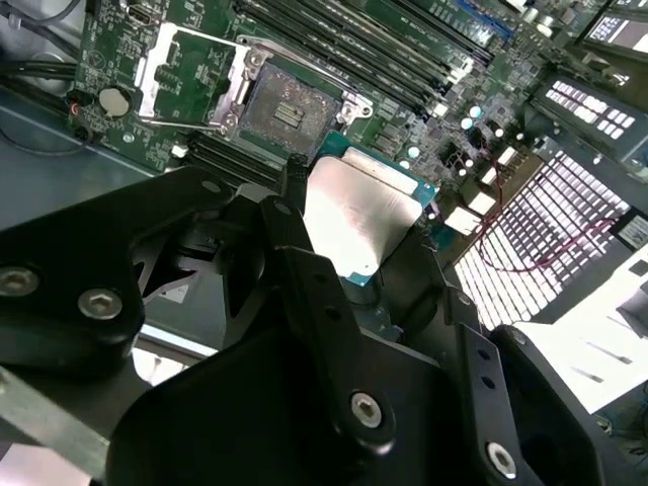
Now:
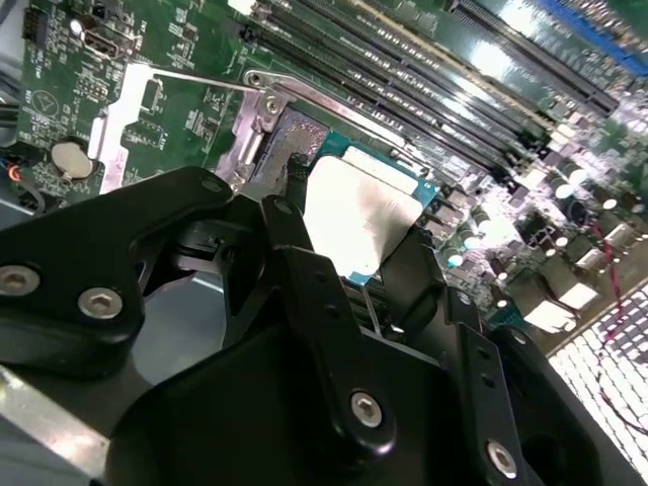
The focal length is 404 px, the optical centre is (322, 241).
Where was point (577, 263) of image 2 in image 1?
[482, 180]
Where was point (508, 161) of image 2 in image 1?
[424, 100]
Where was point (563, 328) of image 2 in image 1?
[474, 230]
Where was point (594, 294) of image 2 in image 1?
[494, 202]
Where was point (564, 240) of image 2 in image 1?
[470, 162]
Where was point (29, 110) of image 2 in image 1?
[84, 65]
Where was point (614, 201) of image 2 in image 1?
[502, 131]
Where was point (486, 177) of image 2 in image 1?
[412, 115]
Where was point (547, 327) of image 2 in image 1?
[462, 230]
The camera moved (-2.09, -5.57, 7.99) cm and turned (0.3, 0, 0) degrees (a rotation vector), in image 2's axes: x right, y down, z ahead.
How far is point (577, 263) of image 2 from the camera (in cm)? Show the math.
In image 1: (482, 180)
Lens distortion: small
Corrected for the turn = (482, 180) rotated by (-0.3, 0, 0) degrees = (482, 182)
Disparity in x = 482 - 577 = -95 px
Pixels from centre = 482 - 322 = 160 px
Depth = (focal length · move right - pixels from centre · move ahead) / disparity = (404 · (-2.09) - 160 · 7.99) / (-95) = (-844.36 - 1278.4) / (-95) = -2122.76 / (-95) = 22.3 cm
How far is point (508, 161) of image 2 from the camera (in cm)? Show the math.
In image 1: (424, 100)
Lens distortion: small
Corrected for the turn = (424, 100) rotated by (-0.3, 0, 0) degrees = (424, 102)
Disparity in x = 424 - 508 = -84 px
Pixels from centre = 424 - 322 = 102 px
Depth = (focal length · move right - pixels from centre · move ahead) / disparity = (404 · (-2.09) - 102 · 7.99) / (-84) = (-844.36 - 814.98) / (-84) = -1659.34 / (-84) = 19.8 cm
